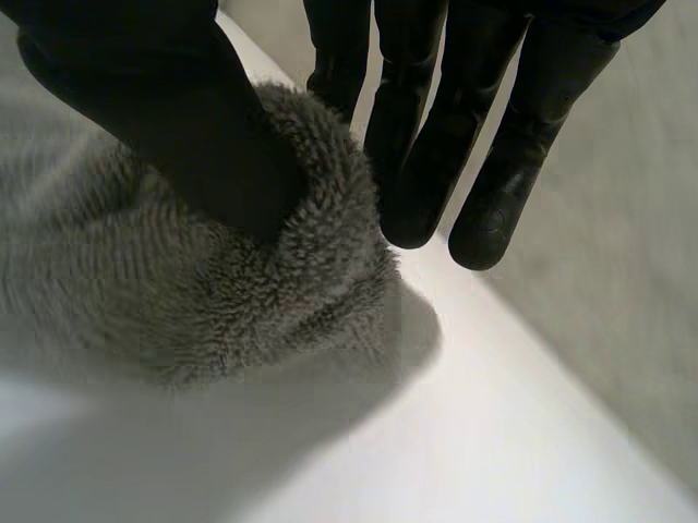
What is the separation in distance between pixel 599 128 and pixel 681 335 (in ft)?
0.917

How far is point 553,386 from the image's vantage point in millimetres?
529

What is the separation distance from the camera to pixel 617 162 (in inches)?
21.52

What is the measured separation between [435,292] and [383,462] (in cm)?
24.4

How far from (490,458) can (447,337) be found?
128mm

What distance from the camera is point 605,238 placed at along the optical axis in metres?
0.559

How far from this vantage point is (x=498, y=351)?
19.98 inches

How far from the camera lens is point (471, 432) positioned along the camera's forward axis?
0.380m

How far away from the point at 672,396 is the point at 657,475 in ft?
0.329

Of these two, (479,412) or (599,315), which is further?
(599,315)

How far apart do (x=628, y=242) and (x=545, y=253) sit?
99 millimetres

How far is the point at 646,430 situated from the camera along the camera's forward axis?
1.808 ft

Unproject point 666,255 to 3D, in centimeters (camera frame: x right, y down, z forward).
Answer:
(39.9, -0.3, 52.8)

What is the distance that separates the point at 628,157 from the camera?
0.540m

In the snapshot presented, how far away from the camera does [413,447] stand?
0.334 m

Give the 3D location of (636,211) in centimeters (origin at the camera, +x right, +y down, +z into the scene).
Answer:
(36.9, -5.8, 54.0)

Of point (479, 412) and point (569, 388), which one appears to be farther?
point (569, 388)

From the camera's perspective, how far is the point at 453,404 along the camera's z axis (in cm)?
39.2

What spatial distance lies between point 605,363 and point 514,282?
0.156 meters

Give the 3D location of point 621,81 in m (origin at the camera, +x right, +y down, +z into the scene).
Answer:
(0.350, -0.224, 0.539)
